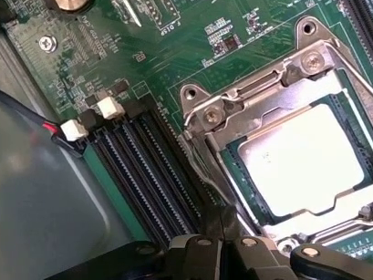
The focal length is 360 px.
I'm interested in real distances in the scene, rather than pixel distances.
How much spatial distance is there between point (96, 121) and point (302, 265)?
97 mm

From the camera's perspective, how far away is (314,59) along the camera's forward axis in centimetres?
14.1

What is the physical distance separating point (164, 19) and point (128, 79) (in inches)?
1.25

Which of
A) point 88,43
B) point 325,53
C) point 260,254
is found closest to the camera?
point 260,254

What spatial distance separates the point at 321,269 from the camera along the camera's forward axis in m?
0.097

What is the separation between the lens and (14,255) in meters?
0.123

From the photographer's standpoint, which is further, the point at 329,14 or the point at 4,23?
the point at 4,23

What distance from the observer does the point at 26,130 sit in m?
0.156

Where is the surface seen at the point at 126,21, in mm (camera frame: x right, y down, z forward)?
(-27, -53, 157)

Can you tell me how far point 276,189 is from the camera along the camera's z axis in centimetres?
15.8

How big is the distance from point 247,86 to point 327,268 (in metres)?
0.078

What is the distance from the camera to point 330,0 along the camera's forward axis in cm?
14.0

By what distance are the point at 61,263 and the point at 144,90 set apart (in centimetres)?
8.0

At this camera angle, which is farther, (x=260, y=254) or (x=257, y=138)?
(x=257, y=138)

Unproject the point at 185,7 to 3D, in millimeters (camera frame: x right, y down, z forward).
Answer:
(0, -57, 151)

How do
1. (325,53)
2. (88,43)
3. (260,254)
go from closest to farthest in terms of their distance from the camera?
(260,254) < (325,53) < (88,43)

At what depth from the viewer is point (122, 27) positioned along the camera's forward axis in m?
0.158

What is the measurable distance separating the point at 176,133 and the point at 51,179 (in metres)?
0.059

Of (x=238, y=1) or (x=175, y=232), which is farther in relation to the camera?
(x=175, y=232)

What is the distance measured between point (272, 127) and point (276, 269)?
0.070m

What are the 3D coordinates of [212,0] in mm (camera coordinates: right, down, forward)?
(11, -59, 148)

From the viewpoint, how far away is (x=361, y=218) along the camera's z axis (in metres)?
0.159

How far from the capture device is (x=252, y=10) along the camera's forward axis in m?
0.146
